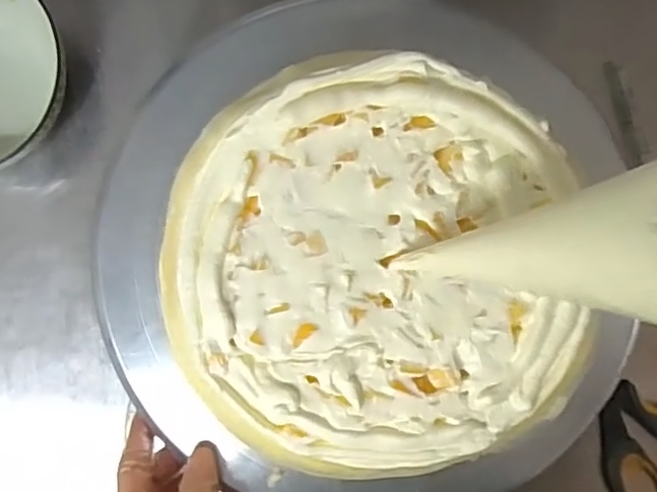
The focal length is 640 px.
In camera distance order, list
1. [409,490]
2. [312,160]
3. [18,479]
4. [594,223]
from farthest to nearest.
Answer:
[18,479]
[409,490]
[312,160]
[594,223]

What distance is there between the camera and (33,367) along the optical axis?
0.463 meters

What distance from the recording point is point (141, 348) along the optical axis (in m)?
0.346

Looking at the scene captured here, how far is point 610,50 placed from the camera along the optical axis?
41.37 inches

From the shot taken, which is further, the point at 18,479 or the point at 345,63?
the point at 18,479

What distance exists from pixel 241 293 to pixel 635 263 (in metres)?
0.147

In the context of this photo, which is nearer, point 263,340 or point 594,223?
point 594,223

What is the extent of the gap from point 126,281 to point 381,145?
159 mm

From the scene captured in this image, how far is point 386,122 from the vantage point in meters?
0.290

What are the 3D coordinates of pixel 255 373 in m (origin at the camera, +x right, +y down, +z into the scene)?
(-0.034, 0.057, 0.286)

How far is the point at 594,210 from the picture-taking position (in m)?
0.214

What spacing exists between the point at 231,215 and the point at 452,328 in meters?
0.107

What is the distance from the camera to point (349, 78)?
29.0cm

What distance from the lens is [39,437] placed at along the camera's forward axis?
0.592 metres

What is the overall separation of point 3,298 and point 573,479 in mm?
442

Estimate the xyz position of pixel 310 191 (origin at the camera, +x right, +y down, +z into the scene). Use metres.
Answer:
(-0.009, -0.024, 0.285)

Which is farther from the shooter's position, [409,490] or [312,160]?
[409,490]

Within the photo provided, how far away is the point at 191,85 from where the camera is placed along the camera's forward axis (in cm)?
36.0

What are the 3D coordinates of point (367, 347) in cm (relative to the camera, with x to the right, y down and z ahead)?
(1.5, 4.4, 28.8)

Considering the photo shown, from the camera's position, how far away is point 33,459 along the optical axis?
592mm

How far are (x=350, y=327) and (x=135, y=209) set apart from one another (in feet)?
0.470

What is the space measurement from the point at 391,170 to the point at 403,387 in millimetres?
94

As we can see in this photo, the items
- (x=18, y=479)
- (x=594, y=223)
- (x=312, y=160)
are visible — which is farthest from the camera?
(x=18, y=479)
